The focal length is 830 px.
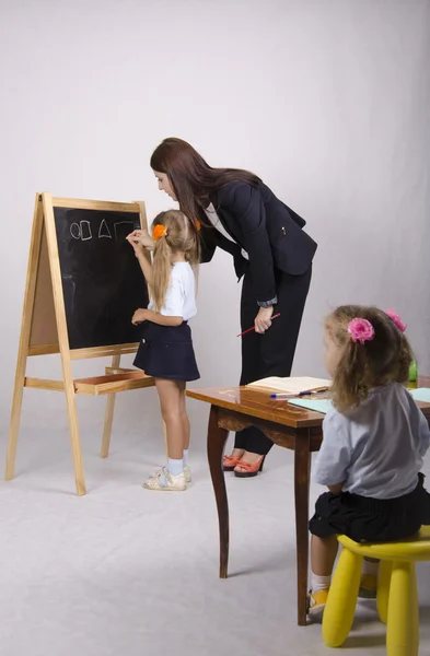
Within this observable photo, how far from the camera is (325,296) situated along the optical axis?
503 cm

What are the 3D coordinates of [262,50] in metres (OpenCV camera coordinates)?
(0.28, -1.62, 4.83)

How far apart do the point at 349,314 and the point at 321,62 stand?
330 cm

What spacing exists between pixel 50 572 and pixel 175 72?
3.12 meters

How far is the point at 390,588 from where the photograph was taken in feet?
6.59

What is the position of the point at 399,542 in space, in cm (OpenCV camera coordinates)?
(43, 50, 192)

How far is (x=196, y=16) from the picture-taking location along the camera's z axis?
4773mm

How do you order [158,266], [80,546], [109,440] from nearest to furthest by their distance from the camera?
[80,546] → [158,266] → [109,440]

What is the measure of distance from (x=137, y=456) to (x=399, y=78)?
279 cm

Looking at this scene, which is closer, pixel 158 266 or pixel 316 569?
pixel 316 569

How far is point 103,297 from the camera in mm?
3840

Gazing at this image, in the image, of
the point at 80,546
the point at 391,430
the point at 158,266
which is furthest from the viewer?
the point at 158,266

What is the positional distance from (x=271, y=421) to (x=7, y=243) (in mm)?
3008

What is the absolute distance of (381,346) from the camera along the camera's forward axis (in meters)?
1.94

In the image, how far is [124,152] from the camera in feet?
15.6

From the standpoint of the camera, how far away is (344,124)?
4.97 metres

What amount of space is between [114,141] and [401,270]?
1.93 meters

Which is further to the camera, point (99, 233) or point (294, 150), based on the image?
point (294, 150)

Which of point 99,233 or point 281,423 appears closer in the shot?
point 281,423

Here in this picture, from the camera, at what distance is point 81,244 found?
3729mm

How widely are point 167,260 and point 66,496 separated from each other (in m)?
1.08

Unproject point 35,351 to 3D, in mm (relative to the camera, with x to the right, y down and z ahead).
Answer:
(-809, 106, 3729)

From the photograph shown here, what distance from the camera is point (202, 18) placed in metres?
4.78
